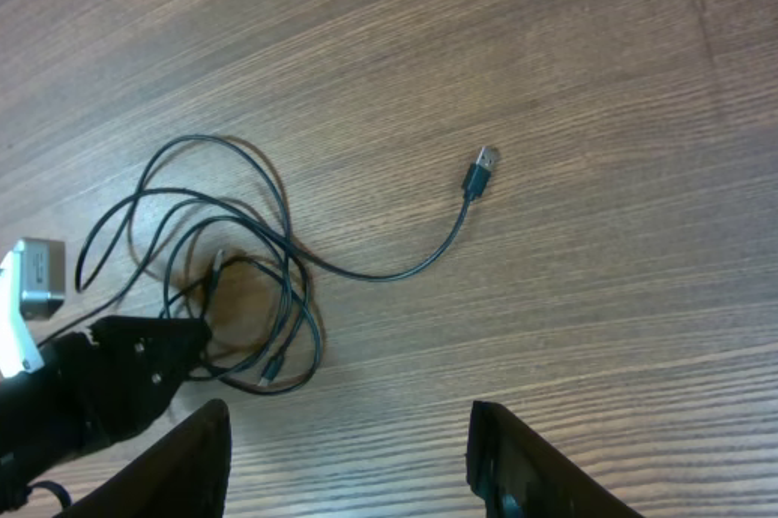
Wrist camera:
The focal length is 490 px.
Horizontally, the small plug connector @ (479, 170) is offset from the gripper to the right.
